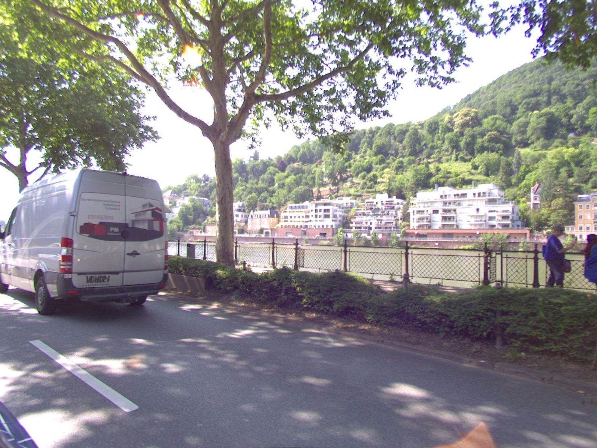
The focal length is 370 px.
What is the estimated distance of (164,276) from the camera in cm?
641

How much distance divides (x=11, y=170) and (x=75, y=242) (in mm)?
28843

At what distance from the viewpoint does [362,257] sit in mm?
12841

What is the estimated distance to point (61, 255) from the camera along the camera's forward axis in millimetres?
5896

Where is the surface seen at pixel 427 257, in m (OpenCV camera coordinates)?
(3.88, 0.97, 11.31)

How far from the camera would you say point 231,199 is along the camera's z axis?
12280 mm

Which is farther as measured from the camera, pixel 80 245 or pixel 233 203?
pixel 233 203

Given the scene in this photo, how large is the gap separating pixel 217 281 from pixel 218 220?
341 cm

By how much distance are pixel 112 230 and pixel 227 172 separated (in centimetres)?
671

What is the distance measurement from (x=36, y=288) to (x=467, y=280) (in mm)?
10398

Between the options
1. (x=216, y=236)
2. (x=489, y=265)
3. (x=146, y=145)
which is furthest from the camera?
(x=146, y=145)

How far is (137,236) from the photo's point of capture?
6094 millimetres

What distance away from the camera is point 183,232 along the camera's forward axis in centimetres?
679

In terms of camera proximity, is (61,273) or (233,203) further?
(233,203)

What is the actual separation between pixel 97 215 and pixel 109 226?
9.0 inches

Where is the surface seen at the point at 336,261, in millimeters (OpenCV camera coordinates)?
(1366, 1327, 13518)

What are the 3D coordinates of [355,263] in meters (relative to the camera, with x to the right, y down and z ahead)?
(1.96, 1.31, 12.94)

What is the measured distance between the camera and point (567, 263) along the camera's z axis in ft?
30.2

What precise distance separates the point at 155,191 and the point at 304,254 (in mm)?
8567

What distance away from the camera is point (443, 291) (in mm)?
10527

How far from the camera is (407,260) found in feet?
38.4

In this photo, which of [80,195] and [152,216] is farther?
[152,216]

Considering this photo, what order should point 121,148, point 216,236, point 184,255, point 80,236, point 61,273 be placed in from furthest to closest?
point 121,148
point 216,236
point 184,255
point 61,273
point 80,236
